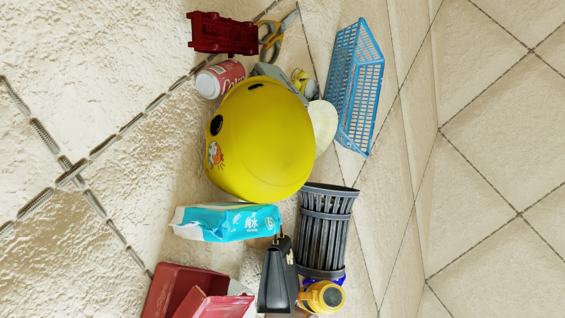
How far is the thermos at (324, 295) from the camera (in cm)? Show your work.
Edges: (297, 297), (345, 297)
Physical size across the view ≈ 11.7 cm
Size in the image = 345 - 297 = 48 px
Focal length ≈ 410 px
Distance from the camera = focal length * physical size / size in the image = 410 * 11.7 / 48 = 99.9 cm
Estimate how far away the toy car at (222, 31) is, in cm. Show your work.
Edges: (191, 28), (258, 42)
Physical size across the view ≈ 12.4 cm
Size in the image = sqrt((258 - 191)^2 + (42 - 28)^2) = 68 px
Distance from the camera = focal length * physical size / size in the image = 410 * 12.4 / 68 = 74.8 cm
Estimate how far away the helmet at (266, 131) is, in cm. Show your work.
Edges: (259, 76), (259, 203)
Physical size across the view ≈ 23.1 cm
Size in the image = 203 - 76 = 127 px
Distance from the camera = focal length * physical size / size in the image = 410 * 23.1 / 127 = 74.6 cm
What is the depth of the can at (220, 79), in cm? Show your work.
Edges: (197, 91), (242, 65)
Physical size across the view ≈ 9.7 cm
Size in the image = sqrt((242 - 197)^2 + (91 - 65)^2) = 52 px
Distance from the camera = focal length * physical size / size in the image = 410 * 9.7 / 52 = 76.5 cm
